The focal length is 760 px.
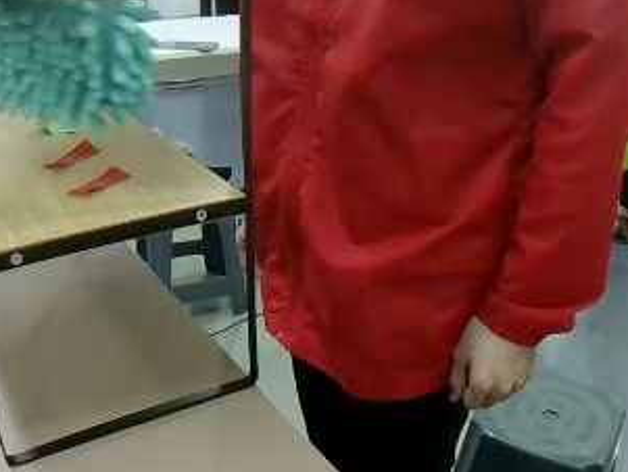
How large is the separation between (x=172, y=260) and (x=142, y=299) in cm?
166.3

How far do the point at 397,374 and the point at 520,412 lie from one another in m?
0.654

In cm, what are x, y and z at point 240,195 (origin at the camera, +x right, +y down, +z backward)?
(-5.1, -2.9, -52.6)

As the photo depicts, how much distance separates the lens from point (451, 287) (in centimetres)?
67.8

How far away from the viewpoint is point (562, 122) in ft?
1.892

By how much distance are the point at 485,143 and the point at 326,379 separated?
341mm

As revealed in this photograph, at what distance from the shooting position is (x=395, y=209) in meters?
0.669

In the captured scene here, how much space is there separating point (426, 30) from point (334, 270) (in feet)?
0.784

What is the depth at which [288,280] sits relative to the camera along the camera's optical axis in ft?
2.636

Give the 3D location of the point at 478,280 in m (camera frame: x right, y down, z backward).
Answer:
(0.151, 0.040, -0.679)

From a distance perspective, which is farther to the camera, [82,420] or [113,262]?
[113,262]

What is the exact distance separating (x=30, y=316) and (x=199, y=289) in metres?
1.726

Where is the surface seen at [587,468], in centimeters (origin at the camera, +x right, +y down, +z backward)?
(45.2, 37.6, -114.0)

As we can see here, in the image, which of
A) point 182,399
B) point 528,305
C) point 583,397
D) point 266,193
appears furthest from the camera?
point 583,397

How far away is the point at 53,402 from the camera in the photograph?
568 mm

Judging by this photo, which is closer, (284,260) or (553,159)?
(553,159)

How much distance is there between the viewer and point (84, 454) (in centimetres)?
51.2

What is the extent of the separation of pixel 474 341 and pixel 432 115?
0.204 meters

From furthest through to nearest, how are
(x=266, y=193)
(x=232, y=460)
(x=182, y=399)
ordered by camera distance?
(x=266, y=193) > (x=182, y=399) > (x=232, y=460)

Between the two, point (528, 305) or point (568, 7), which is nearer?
point (568, 7)

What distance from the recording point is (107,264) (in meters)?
0.792

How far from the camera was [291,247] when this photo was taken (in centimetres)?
78.7

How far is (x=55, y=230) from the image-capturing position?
47.3 cm
